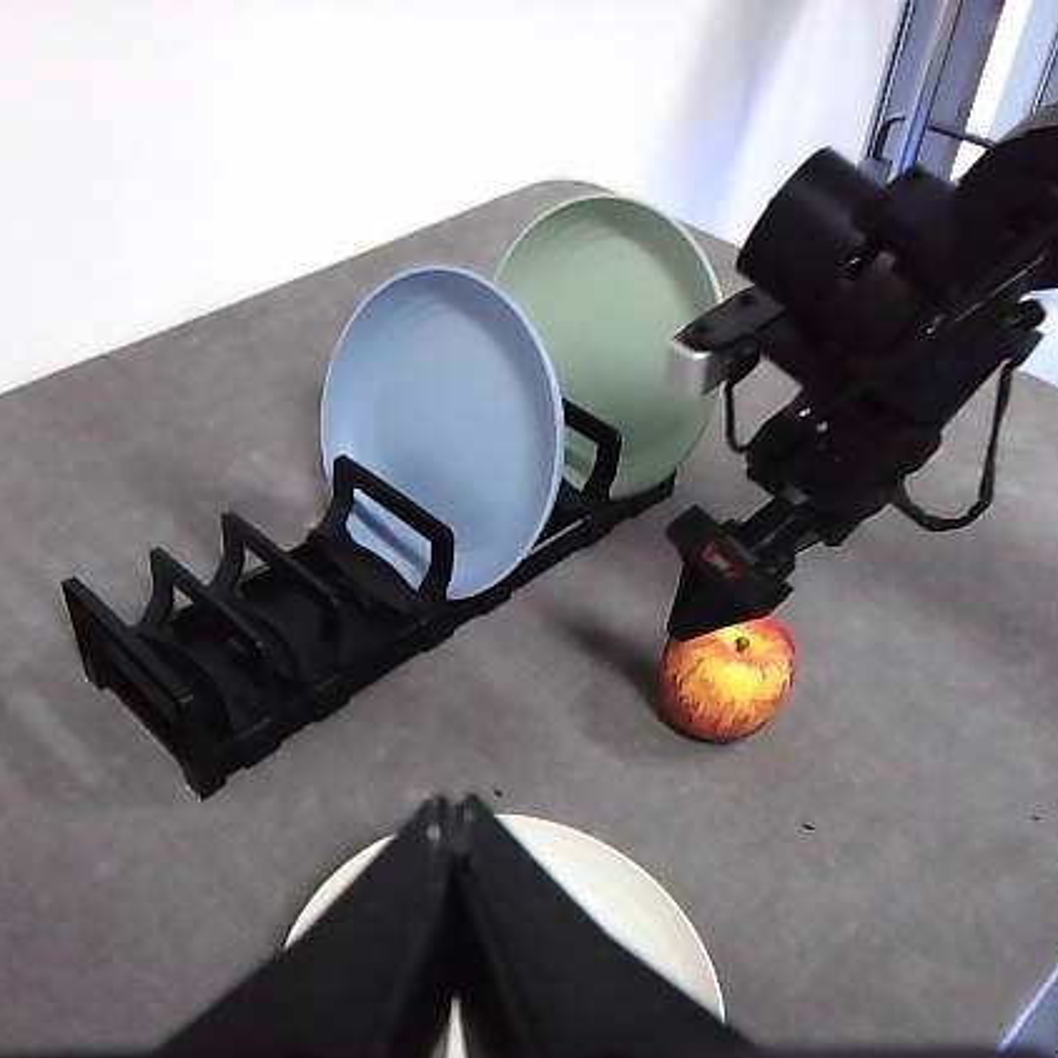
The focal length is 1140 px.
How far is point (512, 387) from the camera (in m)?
0.658
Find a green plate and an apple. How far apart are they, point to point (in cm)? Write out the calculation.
Green plate: pixel (610, 277), depth ≈ 75.8 cm
Apple: pixel (725, 678), depth ≈ 61.0 cm
Difference in the image plane ≈ 26.1 cm
Depth difference = 75.8 − 61.0 = 14.8 cm
Distance = √(difference in the image plane² + depth difference²) = √(26.1² + 14.8²) = 30.0 cm
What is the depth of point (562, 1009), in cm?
8.4
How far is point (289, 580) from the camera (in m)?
0.709
